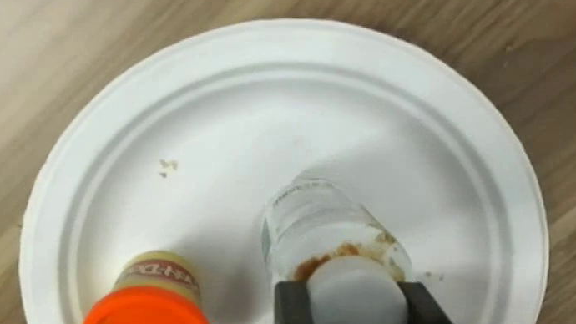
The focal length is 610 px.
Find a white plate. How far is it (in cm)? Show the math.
Location: (274, 98)
Endpoints: (20, 245), (529, 163)
Size in pixels = √((529 − 20)² + (245 − 163)²) = 516 px
True size ≈ 20.3 cm
Distance from the camera = focal length × true size ÷ size in pixels = 610 × 20.3 ÷ 516 = 24.0 cm
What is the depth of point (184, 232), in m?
0.266
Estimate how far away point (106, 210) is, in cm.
25.6
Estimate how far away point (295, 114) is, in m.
0.248
